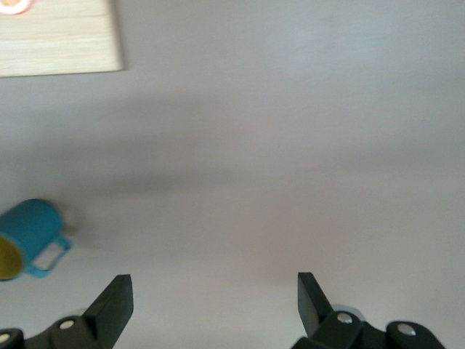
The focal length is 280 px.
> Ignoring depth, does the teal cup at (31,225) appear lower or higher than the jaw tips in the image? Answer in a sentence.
The teal cup at (31,225) is higher in the image.
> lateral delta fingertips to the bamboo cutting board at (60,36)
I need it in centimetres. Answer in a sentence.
The arm's lateral step to align the jaws with the bamboo cutting board at (60,36) is 20.1 cm left.
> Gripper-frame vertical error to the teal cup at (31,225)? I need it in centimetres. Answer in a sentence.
In gripper coordinates, the vertical correction needed to align with the teal cup at (31,225) is 3.5 cm down.
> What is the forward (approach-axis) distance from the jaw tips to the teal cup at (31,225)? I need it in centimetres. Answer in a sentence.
The axial distance from the jaws to the teal cup at (31,225) is 22.0 cm.
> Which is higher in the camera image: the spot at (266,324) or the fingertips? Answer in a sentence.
The fingertips are higher in the camera image.
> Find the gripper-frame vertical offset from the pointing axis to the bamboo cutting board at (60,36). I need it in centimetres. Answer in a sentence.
The up/down move of the end effector in its own frame that lines it up with the bamboo cutting board at (60,36) is 20.9 cm up.
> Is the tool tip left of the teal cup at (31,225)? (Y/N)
N
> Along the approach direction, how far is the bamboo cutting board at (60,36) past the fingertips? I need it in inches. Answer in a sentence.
In the gripper's forward direction, the gap from the tips to the bamboo cutting board at (60,36) measures 8.1 in.
